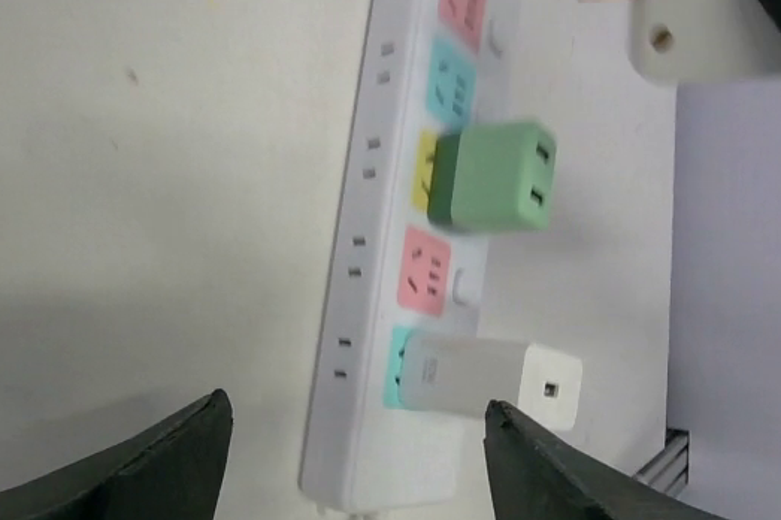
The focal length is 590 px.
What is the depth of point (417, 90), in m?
0.242
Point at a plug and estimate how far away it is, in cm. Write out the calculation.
Position in the image: (451, 374)
Edge pixels: (400, 366), (579, 392)
Apparent span = √((579 − 400)² + (392 − 366)²) = 181 px
Physical span ≈ 7.5 cm
Distance = focal length × physical span ÷ apparent span = 590 × 7.5 ÷ 181 = 24.4 cm
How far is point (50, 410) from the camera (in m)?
0.170
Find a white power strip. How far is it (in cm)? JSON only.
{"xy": [435, 67], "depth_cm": 24.9}
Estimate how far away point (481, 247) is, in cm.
28.4
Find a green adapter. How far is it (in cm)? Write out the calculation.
Position in the image: (492, 181)
Edge pixels: (433, 170), (552, 182)
Apparent span = √((552 − 433)² + (182 − 170)²) = 120 px
Physical span ≈ 4.9 cm
Distance = focal length × physical span ÷ apparent span = 590 × 4.9 ÷ 120 = 24.1 cm
